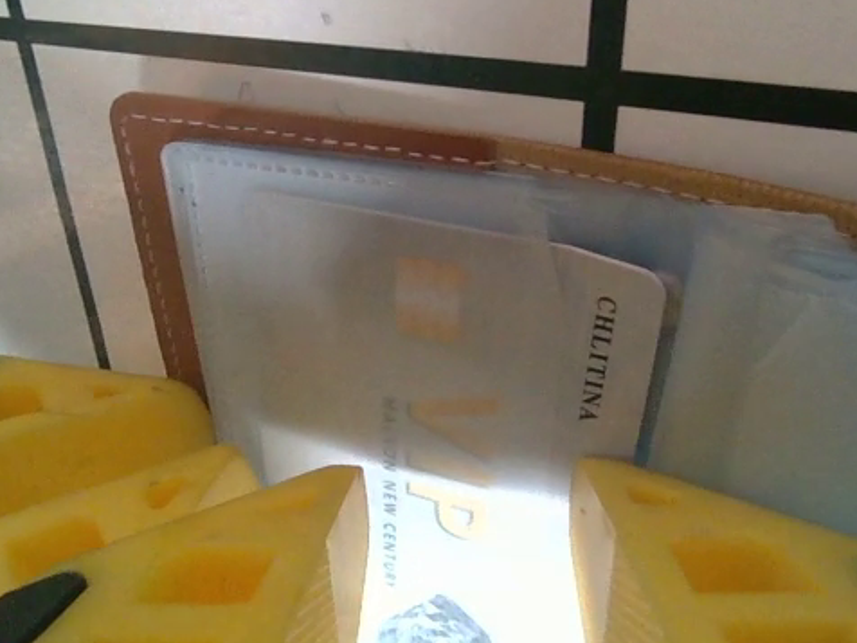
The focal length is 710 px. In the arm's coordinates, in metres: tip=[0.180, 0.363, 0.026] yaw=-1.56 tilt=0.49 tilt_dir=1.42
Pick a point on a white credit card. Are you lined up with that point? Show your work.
White credit card: pixel (447, 357)
Spot straight below the gripper: (487, 475)
Error right in the image ≈ -0.005 m
Error up in the image ≈ 0.018 m
Image right, in the arm's axes = (cos(yaw), sin(yaw)) = (cos(-1.56), sin(-1.56)) = (0.011, -1.000)
Image up, in the arm's axes = (-sin(yaw), cos(yaw)) = (1.000, 0.011)
Move = error right * image right + error up * image up = -0.005 * (0.011, -1.000) + 0.018 * (1.000, 0.011) = (0.018, 0.005) m
Target = tip + move = (0.180, 0.363) + (0.018, 0.005) = (0.198, 0.368) m
Length of the move = sqrt(0.018^2 + 0.005^2) = 0.019 m
Lined up (within 0.02 m)? 0.019 < 0.02, so yes
